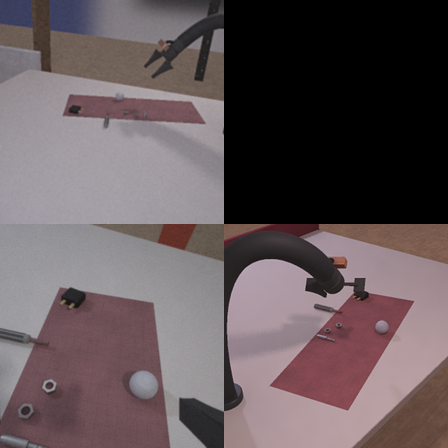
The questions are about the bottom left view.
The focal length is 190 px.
(1) How far ahead of your fingertips is the plug at [18, 442], counting only the way the gripper faces? Use a full sentence.
Solution: The fingertips would draw level with the plug at [18, 442] after a forward move of 123 mm.
(2) Tell the distance of the fingers tips to the nut at [22, 408]. Use a full sentence.
Solution: Distance from the claw tips to the nut at [22, 408] is estimated at 194 mm.
(3) Sideways move to line up with the ball, please. Use a full sentence.
Solution: Lining my fingers up with the ball takes a sideways move of 78 mm right.
(4) In the wrist view, how should the gripper be shifted to sit in line with the plug at [18, 442]? Use a full sentence.
Solution: In the plane at right angles to the fingers, the tool must move to align with the plug at [18, 442] by 89 mm left and 95 mm down.
